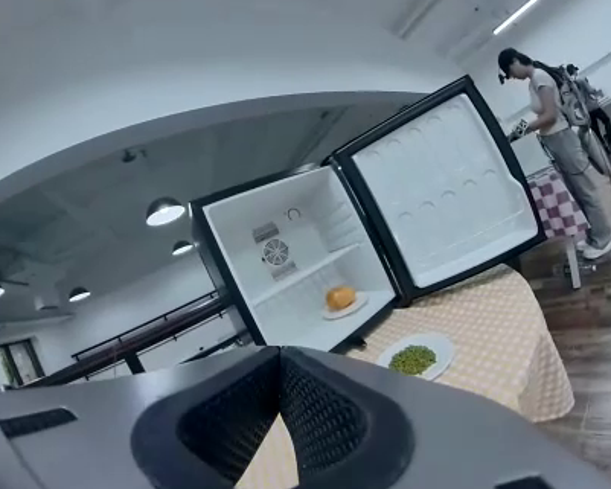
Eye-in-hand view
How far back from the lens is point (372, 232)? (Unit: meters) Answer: 0.641 meters
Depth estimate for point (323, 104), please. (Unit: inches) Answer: 79.0 inches
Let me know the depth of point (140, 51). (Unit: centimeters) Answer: 121.8 centimeters
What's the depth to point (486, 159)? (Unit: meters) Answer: 0.485 meters
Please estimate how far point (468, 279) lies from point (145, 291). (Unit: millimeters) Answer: 4346 millimeters
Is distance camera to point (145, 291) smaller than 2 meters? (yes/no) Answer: No
